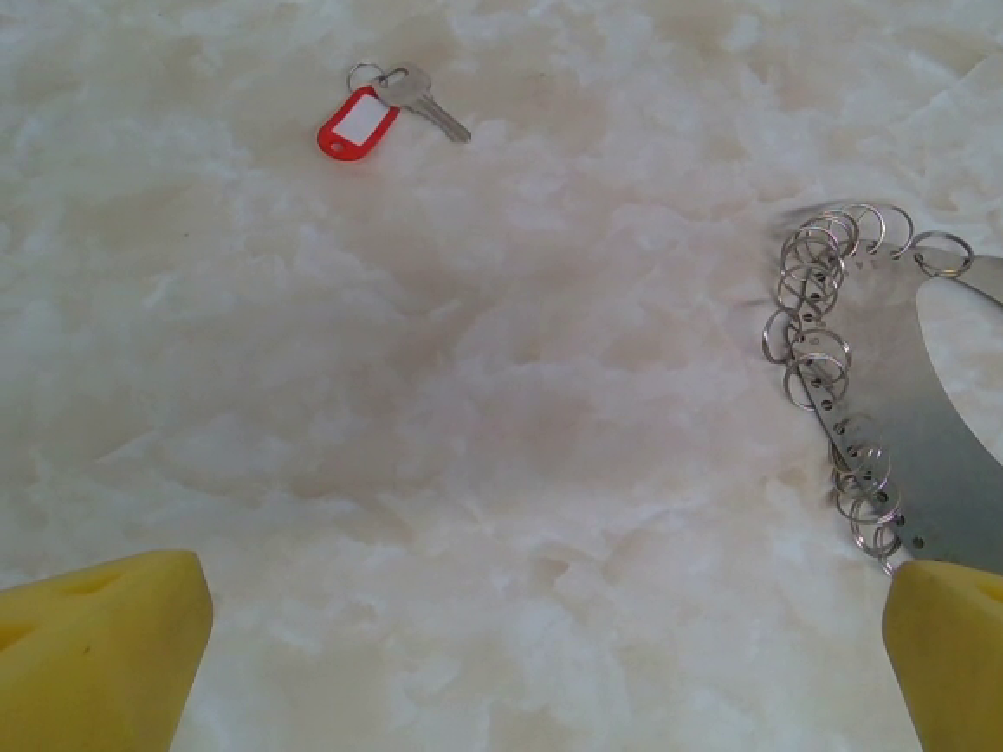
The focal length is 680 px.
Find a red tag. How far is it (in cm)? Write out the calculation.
Pixel: (359, 123)
Edge pixels: (338, 109), (375, 143)
Span in the image = √((375 − 338)² + (143 − 109)²) = 50 px
Physical span ≈ 2.3 cm
Depth = focal length × physical span ÷ span in the image = 680 × 2.3 ÷ 50 = 31.3 cm
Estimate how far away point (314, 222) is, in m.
0.29
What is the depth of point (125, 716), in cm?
7.8
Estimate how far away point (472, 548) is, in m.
0.24
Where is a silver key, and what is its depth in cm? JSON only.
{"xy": [406, 85], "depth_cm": 31.1}
